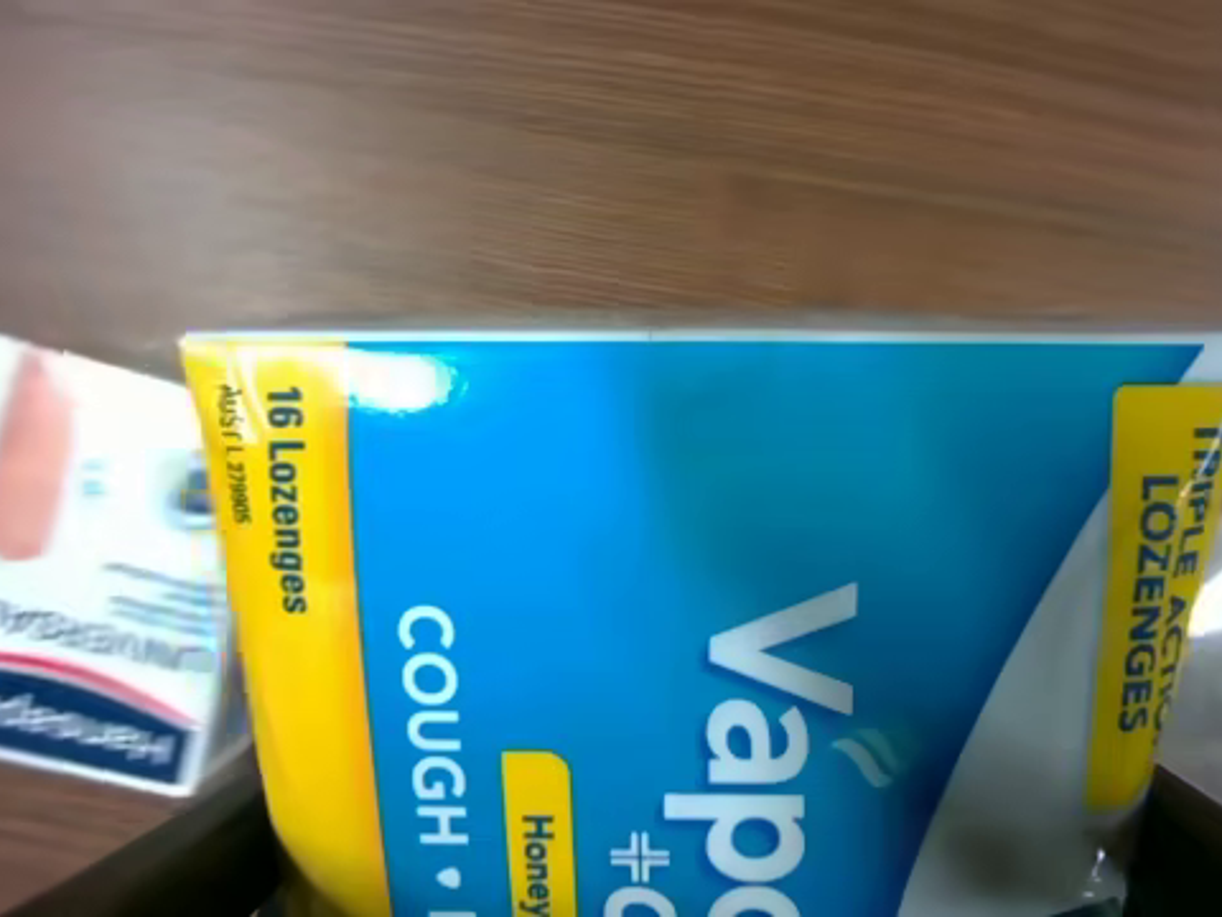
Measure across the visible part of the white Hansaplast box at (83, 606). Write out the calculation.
Actual size ≈ 10.4 cm
Edges: (50, 767), (132, 373)
Size in pixels = √((132 - 50)² + (767 - 373)²) = 402 px
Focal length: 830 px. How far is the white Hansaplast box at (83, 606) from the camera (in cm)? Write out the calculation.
Depth = focal length · actual size / size in pixels = 830 · 10.4 / 402 = 21.5 cm
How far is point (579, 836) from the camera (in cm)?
6.9
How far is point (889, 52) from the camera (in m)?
0.262
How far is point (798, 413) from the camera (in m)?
0.062
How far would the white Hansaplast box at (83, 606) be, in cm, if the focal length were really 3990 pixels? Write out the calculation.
Depth = focal length · actual size / size in pixels = 3990 · 10.4 / 402 = 103.2 cm
